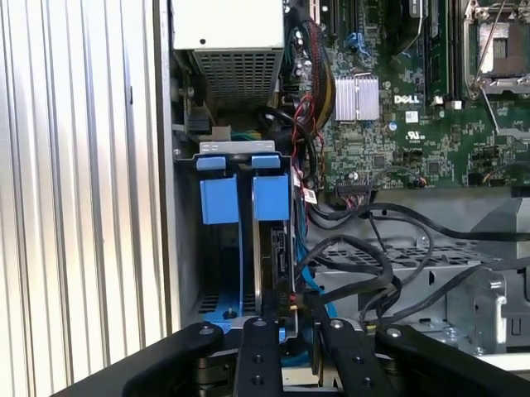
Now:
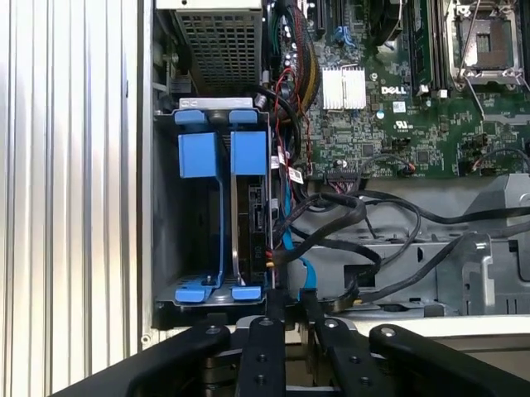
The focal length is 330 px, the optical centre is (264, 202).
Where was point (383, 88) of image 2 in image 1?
[396, 97]
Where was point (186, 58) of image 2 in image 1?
[201, 89]
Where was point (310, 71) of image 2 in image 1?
[326, 92]
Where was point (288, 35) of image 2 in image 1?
[300, 42]
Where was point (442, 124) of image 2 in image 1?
[454, 134]
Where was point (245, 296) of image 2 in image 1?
hidden
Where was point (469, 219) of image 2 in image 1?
[480, 238]
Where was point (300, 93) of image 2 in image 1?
[315, 115]
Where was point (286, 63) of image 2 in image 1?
[298, 72]
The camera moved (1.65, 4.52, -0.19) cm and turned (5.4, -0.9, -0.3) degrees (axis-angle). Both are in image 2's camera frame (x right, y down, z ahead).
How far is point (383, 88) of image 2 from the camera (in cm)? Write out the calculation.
Match in image 1: (396, 97)
Lens distortion: small
Corrected for the turn = (396, 97) rotated by (-5.4, 0.9, 0.3) degrees = (399, 130)
Shift in y = 130 - 88 = 42 px
Pixels from centre = 130 - 202 = -72 px
Depth = (focal length × move down - pixels from centre × move ahead) / shift = (330 × 4.52 - (-72) × (-0.19)) / 42 = (1491.6 - 13.68) / 42 = 1477.92 / 42 = 35.2 cm
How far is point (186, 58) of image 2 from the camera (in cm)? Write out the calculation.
Match in image 1: (201, 89)
Lens distortion: small
Corrected for the turn = (201, 89) rotated by (-5.4, 0.9, 0.3) degrees = (208, 123)
Shift in y = 123 - 58 = 65 px
Pixels from centre = 123 - 202 = -79 px
Depth = (focal length × move down - pixels from centre × move ahead) / shift = (330 × 4.52 - (-79) × (-0.19)) / 65 = (1491.6 - 15.01) / 65 = 1476.59 / 65 = 22.7 cm
